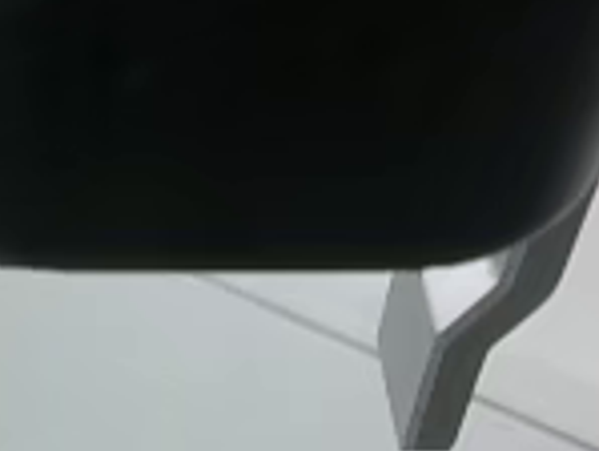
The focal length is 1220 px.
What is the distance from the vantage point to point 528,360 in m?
1.26

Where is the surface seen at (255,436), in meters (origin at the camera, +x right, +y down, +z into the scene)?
(-0.042, 0.213, 1.234)

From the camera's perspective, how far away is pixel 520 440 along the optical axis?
1153mm

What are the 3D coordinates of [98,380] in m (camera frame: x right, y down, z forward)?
(-0.214, 0.165, 1.298)

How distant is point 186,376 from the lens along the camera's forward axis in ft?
4.14

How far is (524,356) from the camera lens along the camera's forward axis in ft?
4.13

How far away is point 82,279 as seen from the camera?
130.9cm

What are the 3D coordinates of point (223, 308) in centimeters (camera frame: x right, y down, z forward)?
(-7.6, 8.3, 125.1)

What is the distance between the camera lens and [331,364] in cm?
120.9

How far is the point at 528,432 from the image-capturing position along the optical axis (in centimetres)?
115.1

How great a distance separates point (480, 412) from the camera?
1167 mm

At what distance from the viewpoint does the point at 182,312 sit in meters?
1.27
